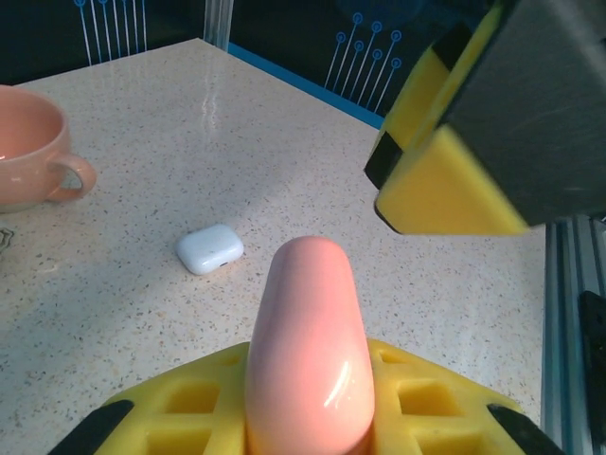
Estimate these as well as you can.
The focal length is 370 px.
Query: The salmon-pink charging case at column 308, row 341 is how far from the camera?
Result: 0.060 meters
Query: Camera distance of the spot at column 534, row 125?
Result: 0.083 meters
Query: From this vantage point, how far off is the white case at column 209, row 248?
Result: 0.344 meters
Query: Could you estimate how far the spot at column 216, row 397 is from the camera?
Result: 0.068 meters
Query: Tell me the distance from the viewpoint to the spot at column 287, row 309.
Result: 0.068 meters
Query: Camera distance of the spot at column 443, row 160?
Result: 0.090 meters
